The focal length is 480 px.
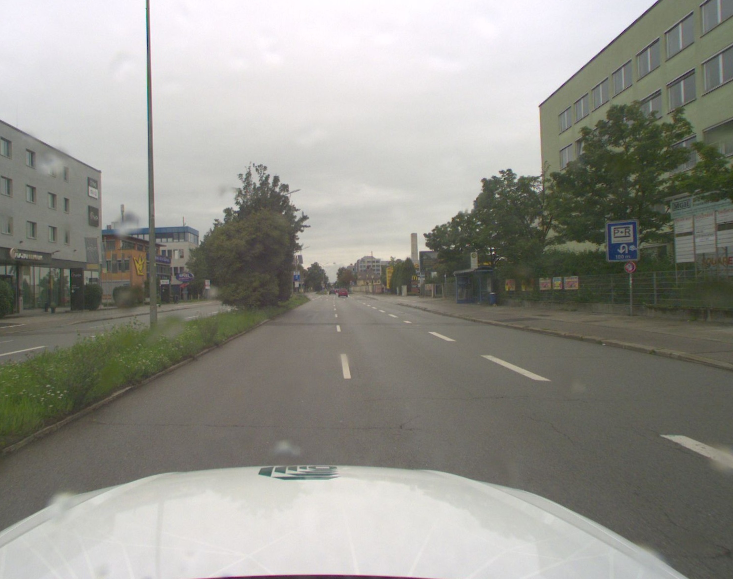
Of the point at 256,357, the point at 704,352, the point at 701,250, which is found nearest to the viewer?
the point at 256,357

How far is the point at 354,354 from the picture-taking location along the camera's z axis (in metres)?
11.3

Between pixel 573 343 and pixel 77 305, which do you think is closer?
pixel 573 343

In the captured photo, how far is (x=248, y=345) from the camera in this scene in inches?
506

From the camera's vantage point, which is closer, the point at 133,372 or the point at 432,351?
the point at 133,372

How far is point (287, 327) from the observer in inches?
772

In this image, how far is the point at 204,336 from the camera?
11.7 metres

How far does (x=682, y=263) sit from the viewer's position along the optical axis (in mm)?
21005

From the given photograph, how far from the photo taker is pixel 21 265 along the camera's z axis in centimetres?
3604

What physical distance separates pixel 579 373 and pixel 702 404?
7.73ft

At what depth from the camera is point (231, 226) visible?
26.6m

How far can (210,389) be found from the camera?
7101 mm

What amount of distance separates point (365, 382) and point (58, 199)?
151ft

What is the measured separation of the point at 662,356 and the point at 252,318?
13.9m

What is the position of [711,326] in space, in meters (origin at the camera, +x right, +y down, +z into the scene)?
(10.06, 1.08, 16.20)

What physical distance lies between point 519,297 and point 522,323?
12.7 meters

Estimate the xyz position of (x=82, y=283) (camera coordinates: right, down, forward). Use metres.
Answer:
(-23.70, -0.48, 36.55)

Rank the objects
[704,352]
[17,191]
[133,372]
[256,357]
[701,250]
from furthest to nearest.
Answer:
1. [17,191]
2. [701,250]
3. [704,352]
4. [256,357]
5. [133,372]

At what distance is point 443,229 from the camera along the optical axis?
4671cm

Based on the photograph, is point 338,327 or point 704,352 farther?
point 338,327

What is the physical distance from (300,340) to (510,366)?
6403mm

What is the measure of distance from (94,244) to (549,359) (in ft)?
142

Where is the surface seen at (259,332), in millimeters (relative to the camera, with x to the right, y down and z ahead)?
(-3976, 1543, 16997)
